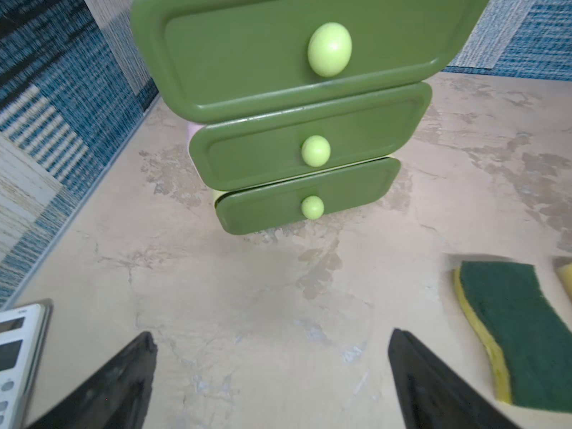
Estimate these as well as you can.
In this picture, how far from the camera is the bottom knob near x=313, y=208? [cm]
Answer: Somewhere near 25.6 centimeters.
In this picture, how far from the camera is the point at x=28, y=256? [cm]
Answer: Somewhere near 29.2 centimeters.
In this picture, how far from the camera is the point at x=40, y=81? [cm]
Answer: Somewhere near 29.3 centimeters.
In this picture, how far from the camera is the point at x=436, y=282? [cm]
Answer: Somewhere near 26.4 centimeters.
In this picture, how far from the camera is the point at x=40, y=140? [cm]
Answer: Somewhere near 30.6 centimeters.
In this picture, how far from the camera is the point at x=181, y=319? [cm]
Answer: Somewhere near 24.6 centimeters.
